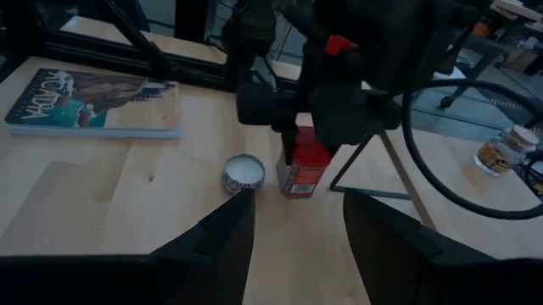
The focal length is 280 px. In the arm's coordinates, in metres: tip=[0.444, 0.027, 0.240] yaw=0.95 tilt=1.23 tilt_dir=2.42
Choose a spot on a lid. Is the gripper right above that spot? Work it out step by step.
Lid: at (523, 135)
Going straight down, the gripper lands: below the image
Error right in the image ≈ 0.307 m
Error up in the image ≈ 0.193 m
Image right, in the arm's axes = (cos(yaw), sin(yaw)) = (cos(0.95), sin(0.95)) = (0.582, 0.813)
Image up, in the arm's axes = (-sin(yaw), cos(yaw)) = (-0.813, 0.582)
Move = error right * image right + error up * image up = 0.307 * (0.582, 0.813) + 0.193 * (-0.813, 0.582) = (0.022, 0.362) m
New position = tip + move = (0.444, 0.027) + (0.022, 0.362) = (0.466, 0.389) m
Distance to move = sqrt(0.022^2 + 0.362^2) = 0.363 m
Lined up (within 0.02 m)? 0.363 >= 0.02, so no
